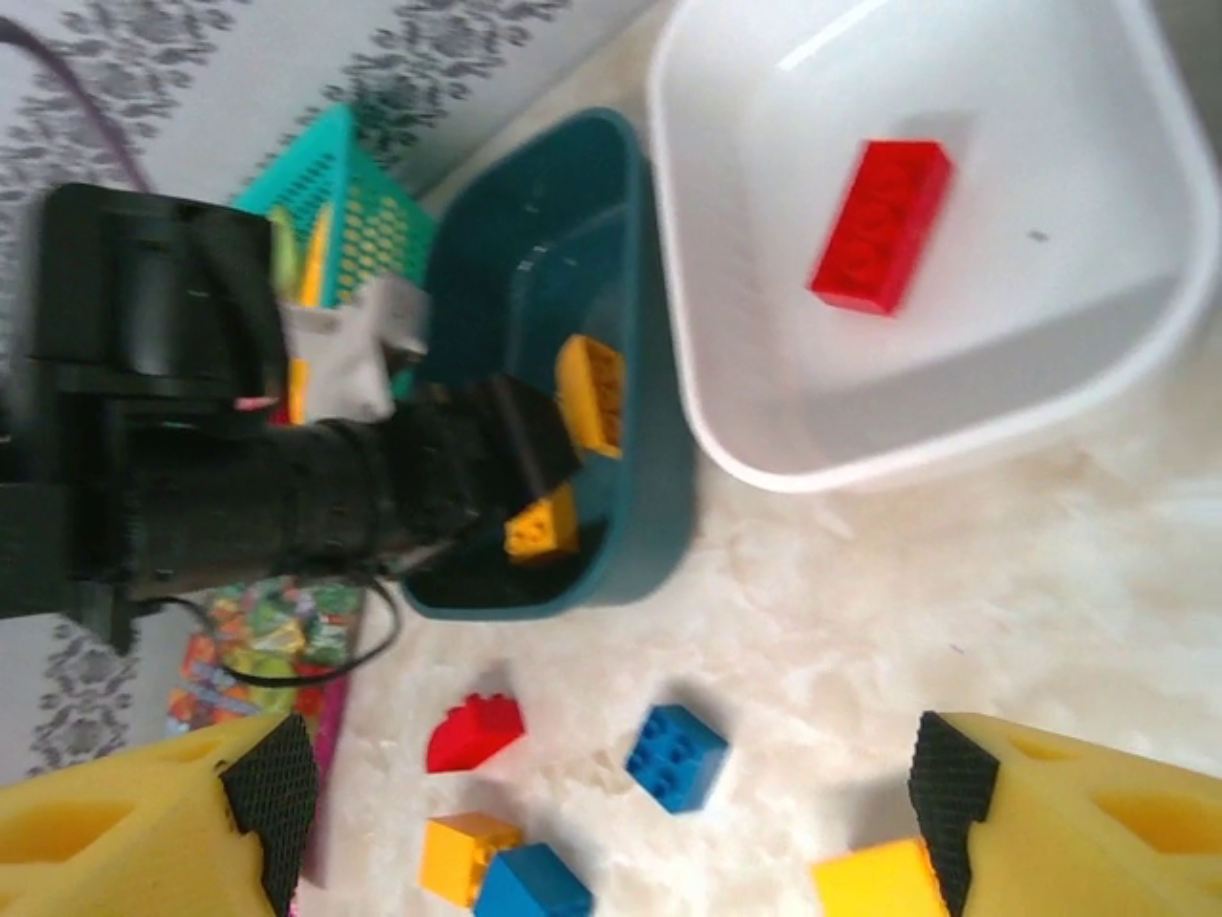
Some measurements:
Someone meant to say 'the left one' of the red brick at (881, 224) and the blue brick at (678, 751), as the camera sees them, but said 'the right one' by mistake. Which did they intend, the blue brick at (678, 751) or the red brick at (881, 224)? the blue brick
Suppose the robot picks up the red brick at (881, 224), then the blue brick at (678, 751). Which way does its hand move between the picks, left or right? left
